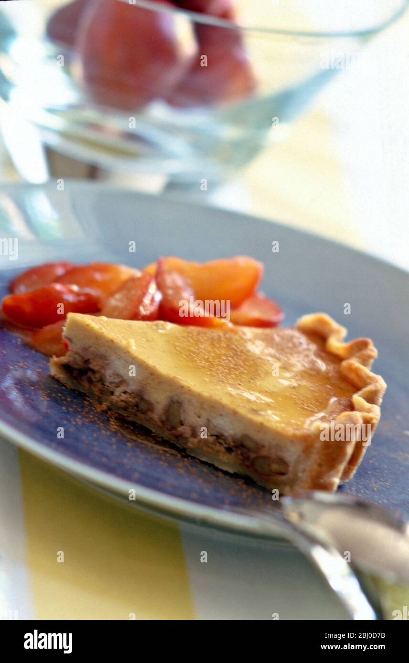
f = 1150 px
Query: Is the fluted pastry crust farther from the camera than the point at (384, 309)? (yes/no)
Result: No
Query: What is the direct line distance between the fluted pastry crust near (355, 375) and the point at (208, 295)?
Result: 0.074m
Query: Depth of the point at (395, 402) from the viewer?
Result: 0.410m
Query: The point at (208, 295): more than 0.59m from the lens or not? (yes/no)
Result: No
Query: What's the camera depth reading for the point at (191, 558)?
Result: 0.328m
